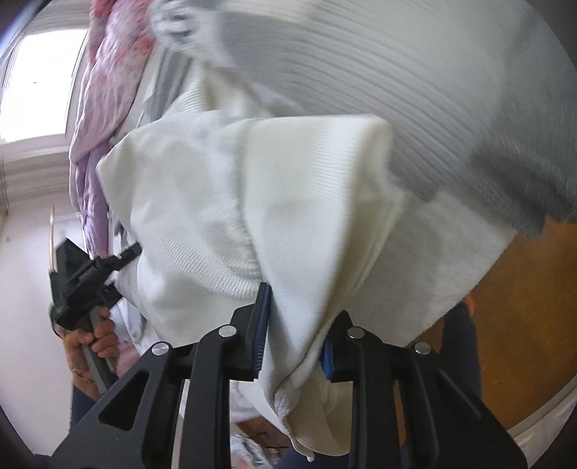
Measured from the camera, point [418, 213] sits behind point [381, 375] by 3.3 inches.
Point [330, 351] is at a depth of 2.9 inches.
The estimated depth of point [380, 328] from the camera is 6.7 inches.
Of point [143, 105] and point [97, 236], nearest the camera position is point [143, 105].
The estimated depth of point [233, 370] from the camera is 2.6 inches.
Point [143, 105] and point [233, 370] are 25.0 inches apart.
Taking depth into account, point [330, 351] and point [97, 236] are 46.6 inches apart.
